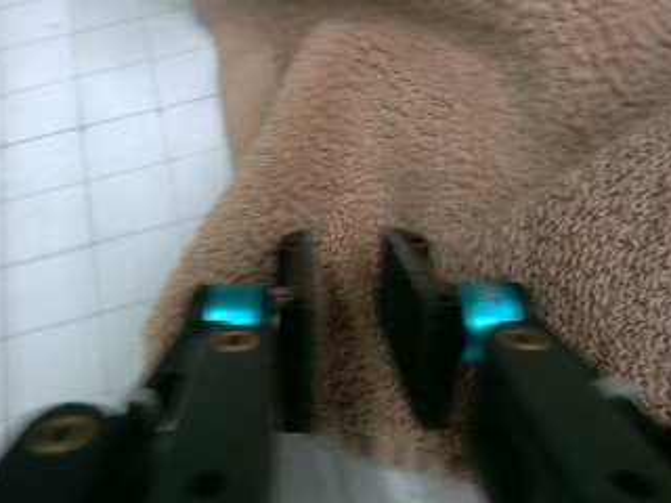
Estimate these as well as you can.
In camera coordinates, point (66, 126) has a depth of 0.13 metres.
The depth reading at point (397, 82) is 0.13 metres.
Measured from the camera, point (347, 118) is 0.12 metres away.
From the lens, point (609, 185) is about 0.11 metres away.
